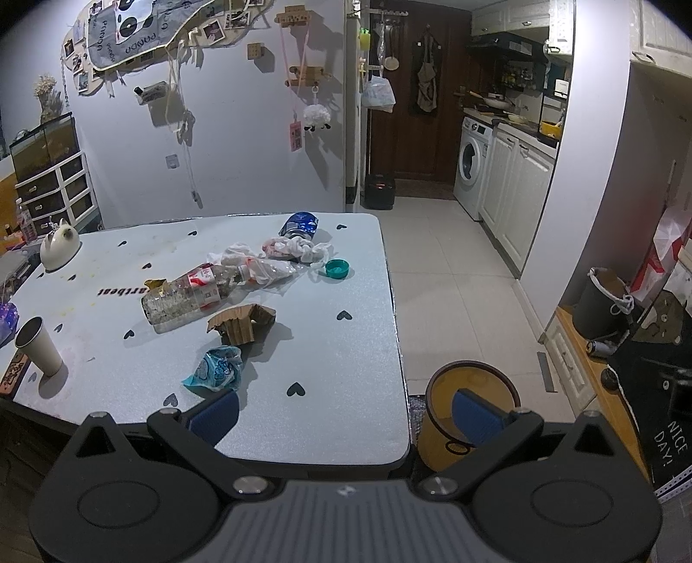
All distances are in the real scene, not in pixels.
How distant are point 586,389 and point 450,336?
2.439ft

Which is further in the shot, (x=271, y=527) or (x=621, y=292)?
(x=621, y=292)

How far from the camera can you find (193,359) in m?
0.51

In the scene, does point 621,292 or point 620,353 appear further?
point 621,292

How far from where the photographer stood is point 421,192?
2935 mm

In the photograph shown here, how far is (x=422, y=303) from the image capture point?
1.75m

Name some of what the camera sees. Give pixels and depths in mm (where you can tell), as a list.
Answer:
- teal lid (337, 268): 678 mm
- clear plastic bottle (190, 296)
- dark bucket (603, 304): 1058 mm
- heart-print table (337, 372): 491 mm
- teal wrapper (217, 368): 430 mm
- paper cup (38, 345)

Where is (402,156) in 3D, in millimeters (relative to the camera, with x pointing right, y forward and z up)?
(574, 2953, 1613)

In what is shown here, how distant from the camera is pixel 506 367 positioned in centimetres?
141.8

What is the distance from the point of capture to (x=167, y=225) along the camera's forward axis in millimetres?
880

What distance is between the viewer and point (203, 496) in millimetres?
54

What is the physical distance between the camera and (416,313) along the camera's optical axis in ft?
5.58

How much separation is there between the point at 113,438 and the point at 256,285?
60.1 centimetres

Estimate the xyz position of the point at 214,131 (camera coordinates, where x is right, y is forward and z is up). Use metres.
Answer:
(-0.475, 0.958, 0.664)

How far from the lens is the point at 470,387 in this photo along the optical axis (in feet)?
2.77

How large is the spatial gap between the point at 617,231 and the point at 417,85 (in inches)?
92.02

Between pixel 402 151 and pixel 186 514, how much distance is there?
3387mm

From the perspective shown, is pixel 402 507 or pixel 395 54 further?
pixel 395 54
